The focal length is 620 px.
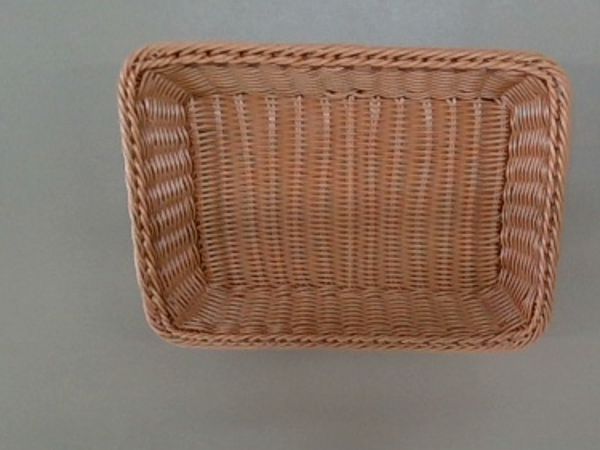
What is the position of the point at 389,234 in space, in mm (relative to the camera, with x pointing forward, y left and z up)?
(555, -81, -9)

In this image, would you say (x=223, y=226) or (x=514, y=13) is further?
(x=223, y=226)

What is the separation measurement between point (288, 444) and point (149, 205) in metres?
0.28

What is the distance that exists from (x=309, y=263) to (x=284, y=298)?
39mm

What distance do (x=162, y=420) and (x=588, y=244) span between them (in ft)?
1.47

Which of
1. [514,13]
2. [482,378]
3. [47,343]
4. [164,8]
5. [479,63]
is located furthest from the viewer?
[47,343]

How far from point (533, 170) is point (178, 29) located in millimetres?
315

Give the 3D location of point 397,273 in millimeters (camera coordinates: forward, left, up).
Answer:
(562, -90, -44)

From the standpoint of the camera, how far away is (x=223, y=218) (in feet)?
1.86

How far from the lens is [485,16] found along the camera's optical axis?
1.676 feet

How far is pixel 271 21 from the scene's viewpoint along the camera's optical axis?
532 millimetres

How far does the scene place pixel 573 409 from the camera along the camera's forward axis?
57.8 centimetres

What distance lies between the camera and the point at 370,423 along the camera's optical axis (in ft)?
1.99

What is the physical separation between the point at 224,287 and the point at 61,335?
0.552 feet

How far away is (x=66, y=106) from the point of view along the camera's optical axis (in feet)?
1.86

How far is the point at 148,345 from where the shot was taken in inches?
24.03

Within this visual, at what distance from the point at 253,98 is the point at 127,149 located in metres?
0.11

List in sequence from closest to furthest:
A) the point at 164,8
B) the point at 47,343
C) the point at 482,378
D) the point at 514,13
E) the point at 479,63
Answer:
the point at 479,63, the point at 514,13, the point at 164,8, the point at 482,378, the point at 47,343

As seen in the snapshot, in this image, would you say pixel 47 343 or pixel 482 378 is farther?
pixel 47 343

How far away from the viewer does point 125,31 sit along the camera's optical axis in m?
0.55

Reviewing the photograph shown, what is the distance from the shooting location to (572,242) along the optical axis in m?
0.54

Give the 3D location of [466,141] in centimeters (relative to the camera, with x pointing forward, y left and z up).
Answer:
(52.7, -14.3, 7.2)
